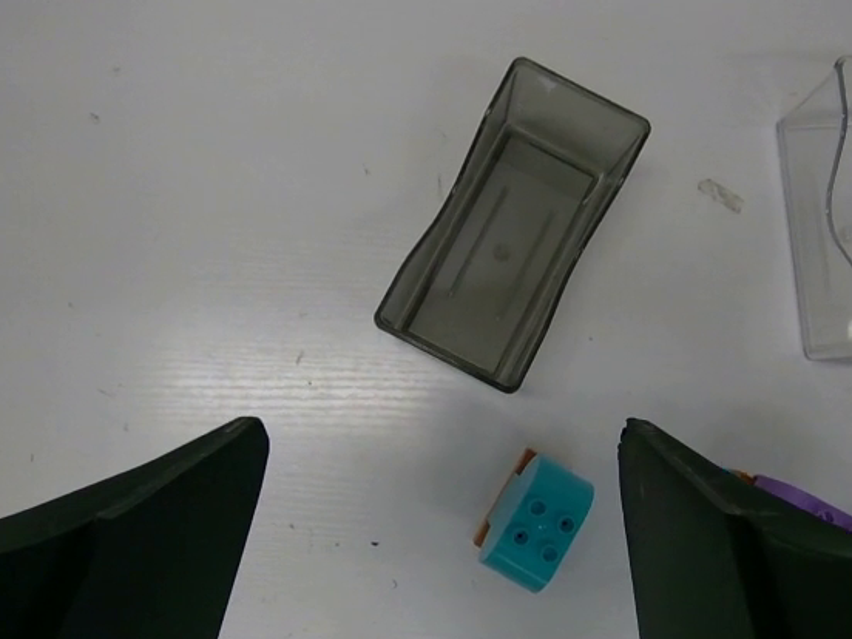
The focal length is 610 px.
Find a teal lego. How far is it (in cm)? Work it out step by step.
Position in the image: (540, 508)
Edge pixels: (505, 574), (564, 469)
Span in pixels = sqrt((564 - 505)^2 + (574 - 469)^2) = 120 px
Real span ≈ 5.9 cm
Distance = focal length * real span / span in pixels = 610 * 5.9 / 120 = 30.0 cm
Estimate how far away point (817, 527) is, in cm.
8.0
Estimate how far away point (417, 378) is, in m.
0.361
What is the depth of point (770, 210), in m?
0.374
